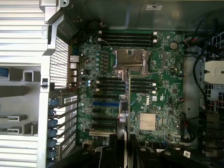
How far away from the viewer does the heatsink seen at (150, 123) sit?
0.371 m
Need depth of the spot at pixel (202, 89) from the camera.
0.343 m
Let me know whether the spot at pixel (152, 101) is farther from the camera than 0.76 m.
No
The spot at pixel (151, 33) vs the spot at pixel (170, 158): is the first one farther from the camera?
Yes
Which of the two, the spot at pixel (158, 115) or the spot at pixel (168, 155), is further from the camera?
The spot at pixel (158, 115)
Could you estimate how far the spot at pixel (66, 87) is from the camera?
0.333 m
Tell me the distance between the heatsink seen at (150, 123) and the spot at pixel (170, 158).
0.297 m
